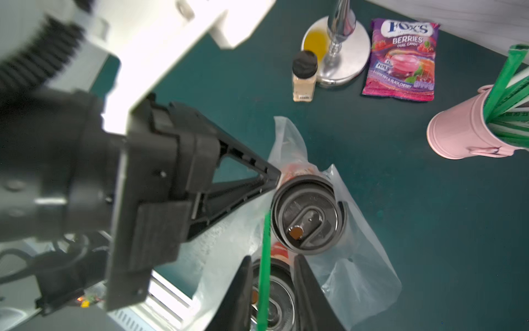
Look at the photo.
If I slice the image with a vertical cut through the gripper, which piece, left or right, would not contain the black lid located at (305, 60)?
Left
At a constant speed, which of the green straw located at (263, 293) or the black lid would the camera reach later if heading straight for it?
The black lid
